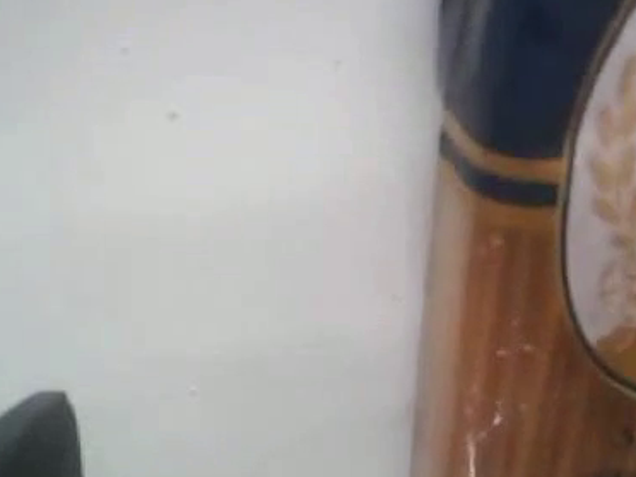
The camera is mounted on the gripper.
depth of the table at (137,141)
Measure in centimeters. Just the number. -> 14.9
depth of the spot at (139,424)
Measure in centimeters. Just the number. -> 17.4
depth of the spot at (402,163)
Measure in centimeters. Just the number. -> 14.9
depth of the spot at (265,296)
Measure in centimeters. Just the number. -> 16.0
depth of the spot at (288,108)
Measure in centimeters. Just the number. -> 14.5
depth of the spot at (435,40)
Measure in centimeters. Just the number. -> 14.0
What's the depth of the spot at (518,200) in this frame (centimeters)? Just the number. -> 12.2
